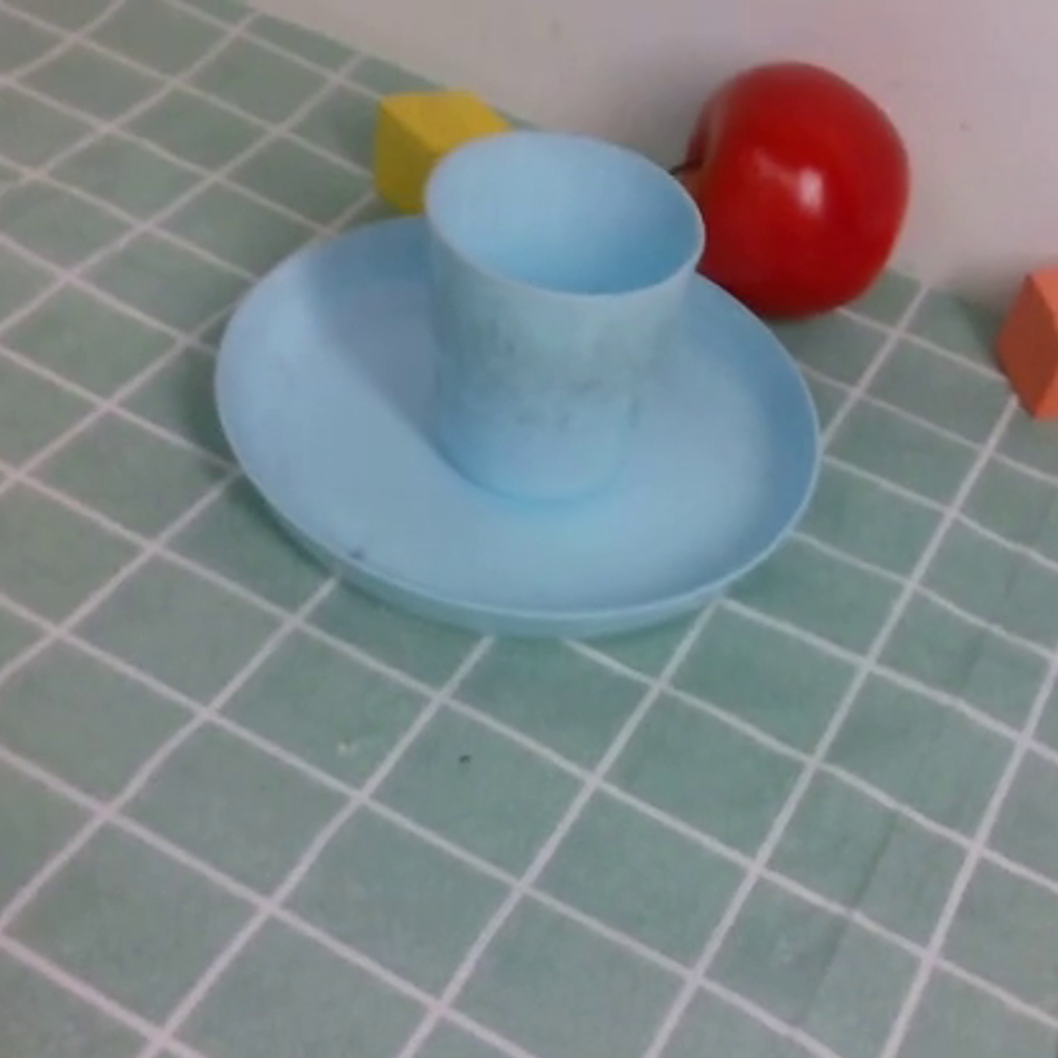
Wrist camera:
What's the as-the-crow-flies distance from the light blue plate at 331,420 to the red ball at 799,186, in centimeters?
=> 17.2
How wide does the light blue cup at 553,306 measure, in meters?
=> 0.069
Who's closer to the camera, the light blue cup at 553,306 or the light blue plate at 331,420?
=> light blue cup
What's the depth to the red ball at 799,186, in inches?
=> 19.9
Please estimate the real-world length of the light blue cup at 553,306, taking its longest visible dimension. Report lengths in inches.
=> 4.1
